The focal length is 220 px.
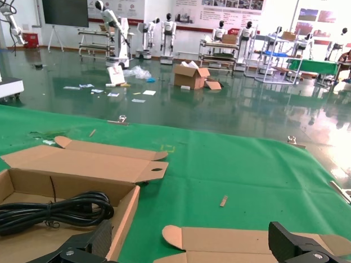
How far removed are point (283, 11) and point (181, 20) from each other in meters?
2.362

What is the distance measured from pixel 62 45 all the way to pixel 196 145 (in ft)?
20.804

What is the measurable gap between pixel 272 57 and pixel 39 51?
5903mm

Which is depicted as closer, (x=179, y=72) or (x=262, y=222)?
(x=262, y=222)

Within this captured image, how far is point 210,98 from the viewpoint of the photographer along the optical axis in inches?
149.50

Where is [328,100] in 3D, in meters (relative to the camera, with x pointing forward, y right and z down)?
(4.196, 2.963, -0.593)

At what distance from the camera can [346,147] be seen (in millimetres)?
2565

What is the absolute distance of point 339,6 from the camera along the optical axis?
467.3 cm

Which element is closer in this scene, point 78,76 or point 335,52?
point 78,76

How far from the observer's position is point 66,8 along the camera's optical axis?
5382 millimetres

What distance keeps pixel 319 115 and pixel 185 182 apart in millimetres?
3800

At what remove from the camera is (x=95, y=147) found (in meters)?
0.588

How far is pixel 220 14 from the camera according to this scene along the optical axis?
5.245m

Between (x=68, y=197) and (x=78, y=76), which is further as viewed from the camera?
(x=78, y=76)

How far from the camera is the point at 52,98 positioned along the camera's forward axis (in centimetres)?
320.0

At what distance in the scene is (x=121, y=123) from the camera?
75.7 centimetres

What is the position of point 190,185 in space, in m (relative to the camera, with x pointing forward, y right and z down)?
(0.486, 0.033, 0.120)
